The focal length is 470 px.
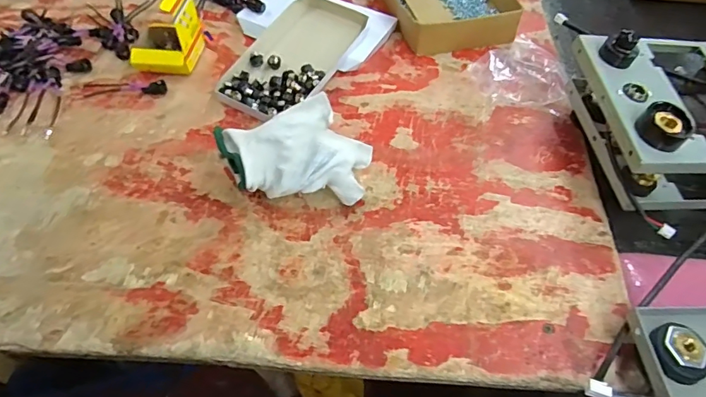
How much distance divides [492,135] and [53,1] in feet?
1.837

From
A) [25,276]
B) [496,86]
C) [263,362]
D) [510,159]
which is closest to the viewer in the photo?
[263,362]

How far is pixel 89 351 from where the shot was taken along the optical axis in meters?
0.349

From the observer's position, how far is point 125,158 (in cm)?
45.2

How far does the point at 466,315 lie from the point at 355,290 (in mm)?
87

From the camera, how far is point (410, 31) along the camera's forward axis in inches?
20.23

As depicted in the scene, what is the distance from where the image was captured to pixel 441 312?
35.6 centimetres

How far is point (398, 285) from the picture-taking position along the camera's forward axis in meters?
0.370

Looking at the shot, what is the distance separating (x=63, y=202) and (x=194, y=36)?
0.211 meters

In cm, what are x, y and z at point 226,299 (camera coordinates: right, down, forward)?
(-9.4, 7.6, 36.7)

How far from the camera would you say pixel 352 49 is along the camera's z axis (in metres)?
0.512

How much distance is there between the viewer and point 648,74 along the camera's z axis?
389mm

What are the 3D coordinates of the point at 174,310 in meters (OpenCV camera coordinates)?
(-0.130, 0.082, 0.362)

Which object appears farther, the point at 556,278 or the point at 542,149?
the point at 542,149

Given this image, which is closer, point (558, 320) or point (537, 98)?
point (558, 320)

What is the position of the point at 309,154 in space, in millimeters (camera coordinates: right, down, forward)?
(-34, -37, 389)

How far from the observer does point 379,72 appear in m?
0.517

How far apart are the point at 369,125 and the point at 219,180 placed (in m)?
0.152

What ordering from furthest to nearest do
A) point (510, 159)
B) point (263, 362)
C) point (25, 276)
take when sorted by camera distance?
point (510, 159)
point (25, 276)
point (263, 362)

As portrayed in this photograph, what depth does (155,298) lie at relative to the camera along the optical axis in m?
0.369

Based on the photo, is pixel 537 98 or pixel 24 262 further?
pixel 537 98

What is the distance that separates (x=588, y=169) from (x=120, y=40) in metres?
0.517

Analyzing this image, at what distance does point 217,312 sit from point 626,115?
35.8cm
